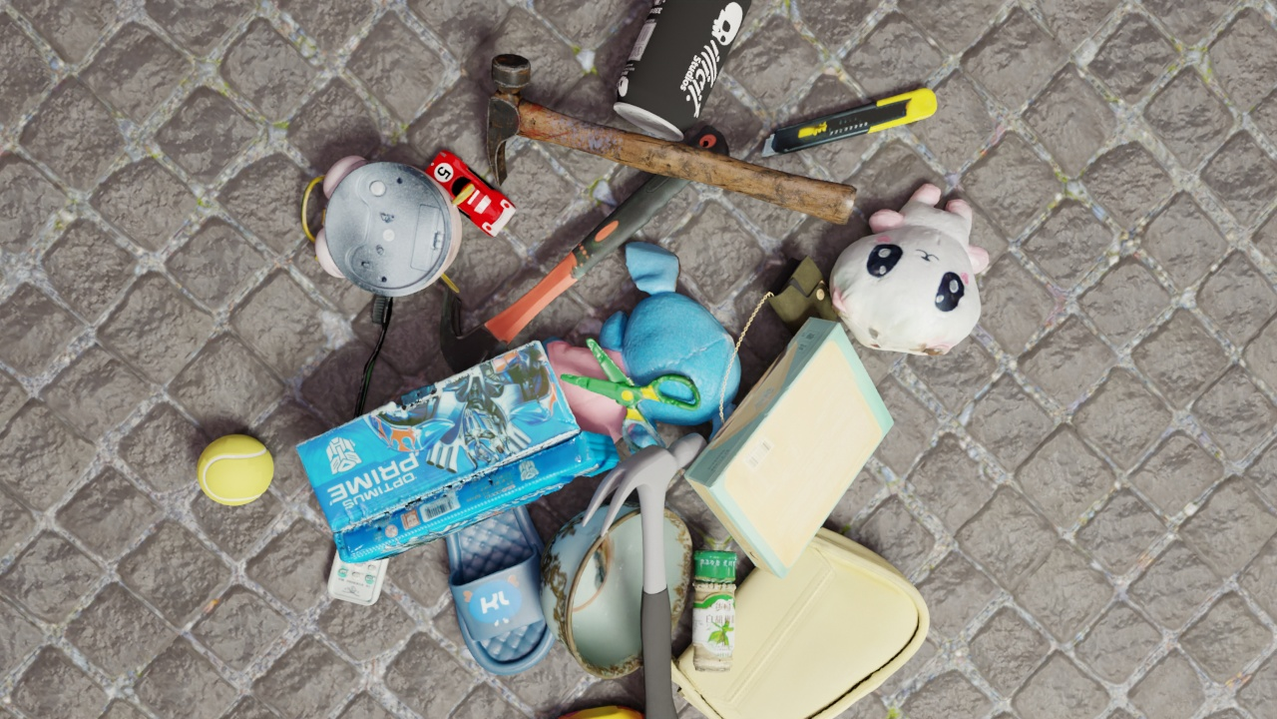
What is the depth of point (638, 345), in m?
0.80
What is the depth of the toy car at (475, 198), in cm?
85.5
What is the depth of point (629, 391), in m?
0.80
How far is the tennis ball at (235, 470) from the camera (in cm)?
84.6
